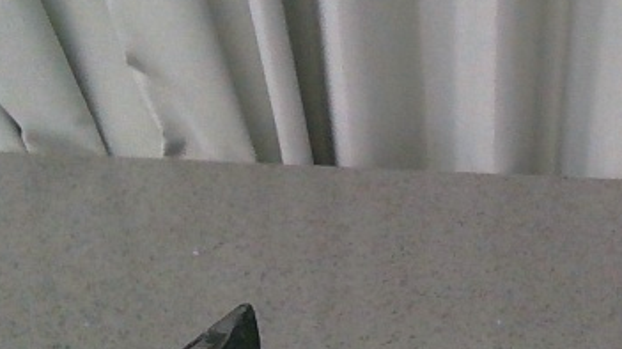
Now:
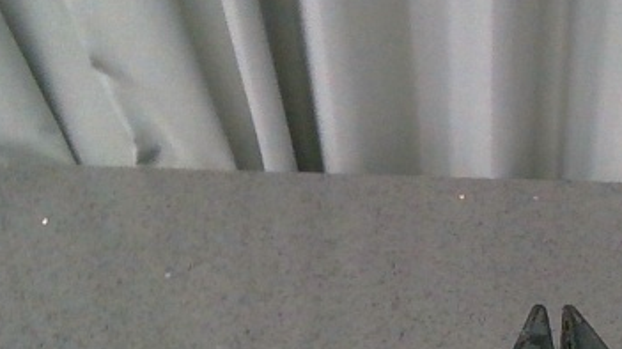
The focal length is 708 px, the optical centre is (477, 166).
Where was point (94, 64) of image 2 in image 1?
[129, 62]
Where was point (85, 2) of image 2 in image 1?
[126, 4]
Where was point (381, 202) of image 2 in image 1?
[391, 193]
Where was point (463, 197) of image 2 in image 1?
[467, 189]
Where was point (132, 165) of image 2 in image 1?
[160, 157]
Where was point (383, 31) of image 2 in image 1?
[396, 35]
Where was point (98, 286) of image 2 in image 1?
[132, 261]
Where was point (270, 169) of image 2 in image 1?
[288, 162]
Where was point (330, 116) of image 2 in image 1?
[345, 112]
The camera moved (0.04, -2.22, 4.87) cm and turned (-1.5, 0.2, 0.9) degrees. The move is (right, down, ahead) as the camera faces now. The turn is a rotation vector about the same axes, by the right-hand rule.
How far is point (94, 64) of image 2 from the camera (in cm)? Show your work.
Match in image 1: (129, 62)
Lens distortion: small
Corrected for the turn = (129, 62) rotated by (1.5, -0.2, -0.9) degrees = (123, 48)
Shift in x = 123 − 94 = 29 px
Pixels from centre = 123 − 477 = -354 px
Depth = (focal length × move right − pixels from centre × move ahead) / shift = (708 × 0.04 − (-354) × 4.87) / 29 = (28.32 − (-1723.98)) / 29 = 1752.3 / 29 = 60.4 cm
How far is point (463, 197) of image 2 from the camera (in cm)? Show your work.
Match in image 1: (467, 189)
Lens distortion: small
Corrected for the turn = (467, 189) rotated by (1.5, -0.2, -0.9) degrees = (465, 171)
Shift in y = 171 − 197 = -26 px
Pixels from centre = 171 − 166 = 5 px
Depth = (focal length × move down − pixels from centre × move ahead) / shift = (708 × (-2.22) − 5 × 4.87) / (-26) = (-1571.76 − 24.35) / (-26) = -1596.11 / (-26) = 61.4 cm
